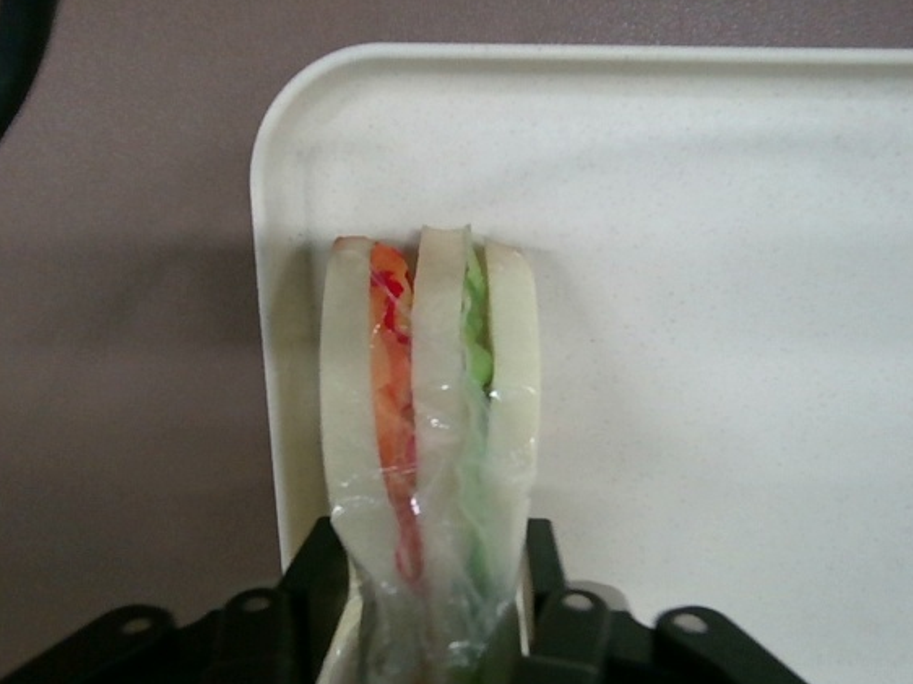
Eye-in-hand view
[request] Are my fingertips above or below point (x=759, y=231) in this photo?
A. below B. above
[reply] A. below
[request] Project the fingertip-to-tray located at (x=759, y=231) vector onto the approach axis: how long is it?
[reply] 1.8 cm
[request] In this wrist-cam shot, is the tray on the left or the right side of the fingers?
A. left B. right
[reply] B. right
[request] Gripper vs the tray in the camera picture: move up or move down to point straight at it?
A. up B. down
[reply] A. up
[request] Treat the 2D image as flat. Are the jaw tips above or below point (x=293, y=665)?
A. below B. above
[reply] B. above
